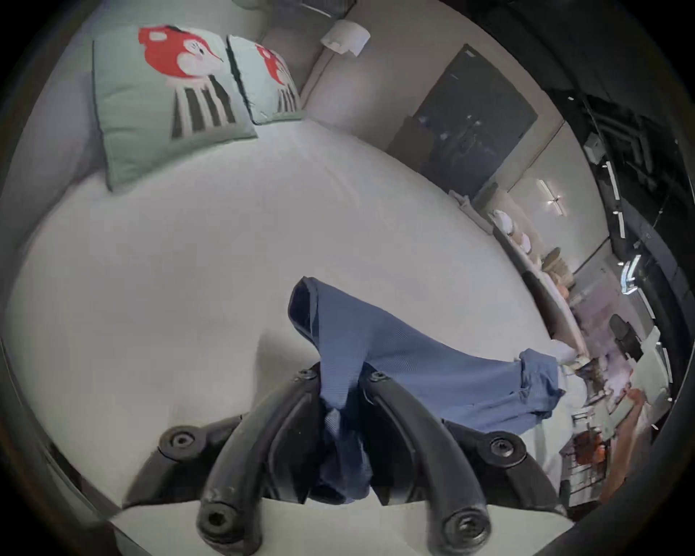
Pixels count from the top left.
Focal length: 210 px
additional distance the spot at pixel (298,268) beyond the spot at pixel (216,387):
12 cm
the spot at pixel (287,327) range from camera:
20 cm
the spot at pixel (358,292) z distance from camera:
27 cm
